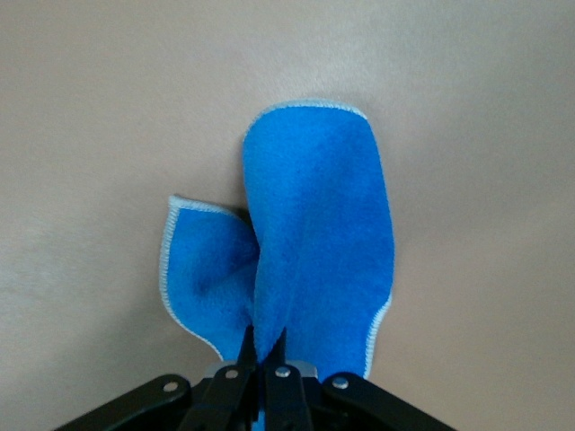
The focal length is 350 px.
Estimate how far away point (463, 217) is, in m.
0.227
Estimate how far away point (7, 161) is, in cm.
19.1
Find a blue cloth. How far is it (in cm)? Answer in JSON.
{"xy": [310, 273], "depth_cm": 17.8}
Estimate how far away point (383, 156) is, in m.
0.214
